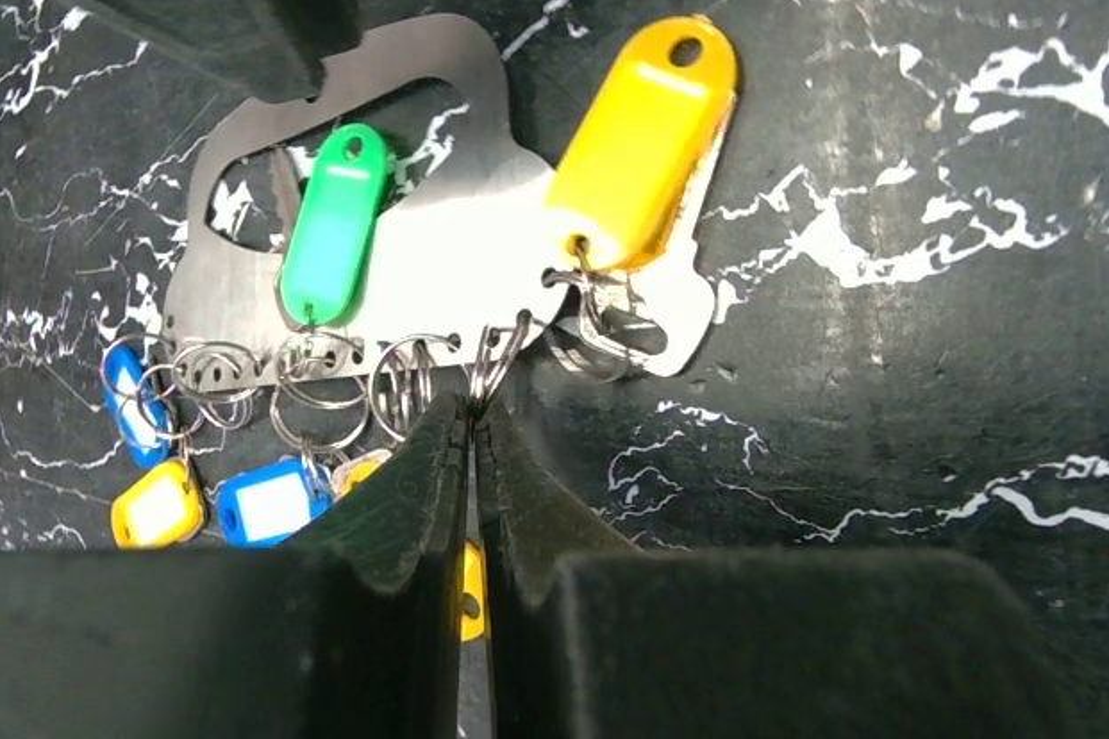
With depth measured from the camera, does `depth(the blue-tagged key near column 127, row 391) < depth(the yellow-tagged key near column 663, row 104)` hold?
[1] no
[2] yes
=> 1
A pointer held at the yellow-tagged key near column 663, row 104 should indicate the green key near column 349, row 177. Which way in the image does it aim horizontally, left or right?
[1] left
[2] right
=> 1
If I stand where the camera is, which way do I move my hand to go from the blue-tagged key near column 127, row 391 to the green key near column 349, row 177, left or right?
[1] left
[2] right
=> 2
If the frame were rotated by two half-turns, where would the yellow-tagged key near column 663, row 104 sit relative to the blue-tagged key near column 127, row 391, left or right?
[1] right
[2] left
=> 1
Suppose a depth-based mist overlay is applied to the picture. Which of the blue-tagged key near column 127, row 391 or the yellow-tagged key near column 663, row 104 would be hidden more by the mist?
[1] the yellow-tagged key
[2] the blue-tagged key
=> 2
